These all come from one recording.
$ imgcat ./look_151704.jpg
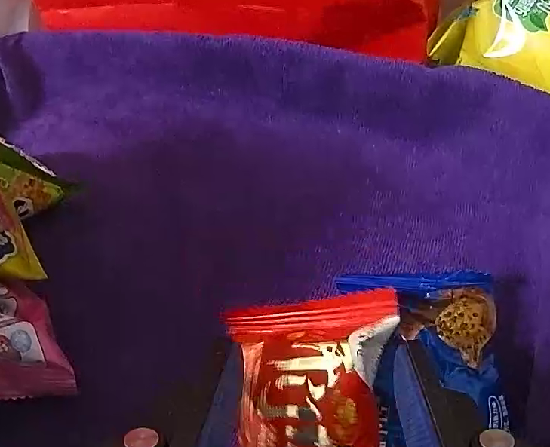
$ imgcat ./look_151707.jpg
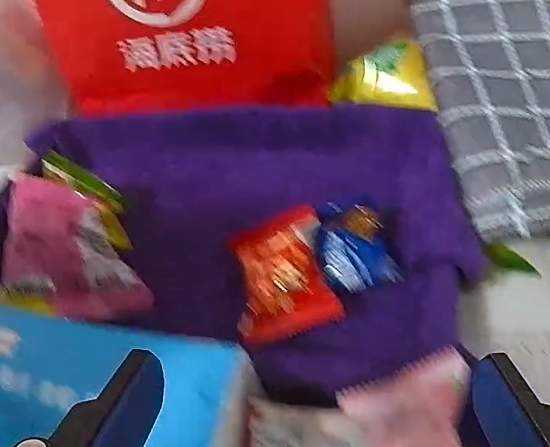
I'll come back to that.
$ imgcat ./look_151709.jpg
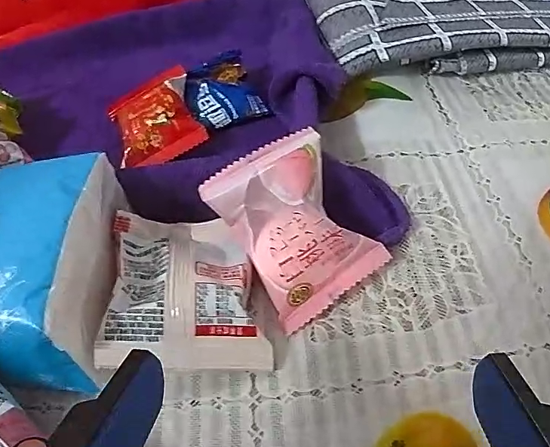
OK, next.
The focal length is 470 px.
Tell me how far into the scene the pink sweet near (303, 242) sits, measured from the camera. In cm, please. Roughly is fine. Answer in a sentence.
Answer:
I'd estimate 18 centimetres.
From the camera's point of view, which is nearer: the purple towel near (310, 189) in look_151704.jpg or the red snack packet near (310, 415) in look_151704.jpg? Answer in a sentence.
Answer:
The closer one is the red snack packet.
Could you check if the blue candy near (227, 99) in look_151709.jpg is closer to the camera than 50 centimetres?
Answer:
Yep.
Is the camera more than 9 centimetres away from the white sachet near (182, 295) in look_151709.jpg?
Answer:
Yep.
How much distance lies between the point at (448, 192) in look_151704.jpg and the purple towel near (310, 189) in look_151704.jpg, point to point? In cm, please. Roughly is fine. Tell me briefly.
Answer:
6 centimetres or so.
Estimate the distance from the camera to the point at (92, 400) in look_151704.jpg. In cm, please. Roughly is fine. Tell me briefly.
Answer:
Around 15 centimetres.
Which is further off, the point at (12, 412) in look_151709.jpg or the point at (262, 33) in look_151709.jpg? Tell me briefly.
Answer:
Looks like the point at (262, 33) in look_151709.jpg.
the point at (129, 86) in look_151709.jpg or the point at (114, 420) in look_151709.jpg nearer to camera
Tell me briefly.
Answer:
Should be the point at (114, 420) in look_151709.jpg.
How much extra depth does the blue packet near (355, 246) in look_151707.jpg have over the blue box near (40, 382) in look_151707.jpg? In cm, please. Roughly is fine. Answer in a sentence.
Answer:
It's 8 centimetres deeper.
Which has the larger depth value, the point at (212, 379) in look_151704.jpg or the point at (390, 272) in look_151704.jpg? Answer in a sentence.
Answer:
That would be the point at (390, 272) in look_151704.jpg.
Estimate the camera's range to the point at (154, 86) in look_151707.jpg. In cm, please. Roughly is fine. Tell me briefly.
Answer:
37 centimetres from the camera.
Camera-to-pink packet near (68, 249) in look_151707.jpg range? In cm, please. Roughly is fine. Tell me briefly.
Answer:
Maybe 25 centimetres.
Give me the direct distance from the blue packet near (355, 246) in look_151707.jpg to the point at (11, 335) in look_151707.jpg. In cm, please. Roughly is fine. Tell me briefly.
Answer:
Roughly 20 centimetres in a straight line.
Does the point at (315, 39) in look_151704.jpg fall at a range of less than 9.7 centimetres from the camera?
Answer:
Nope.
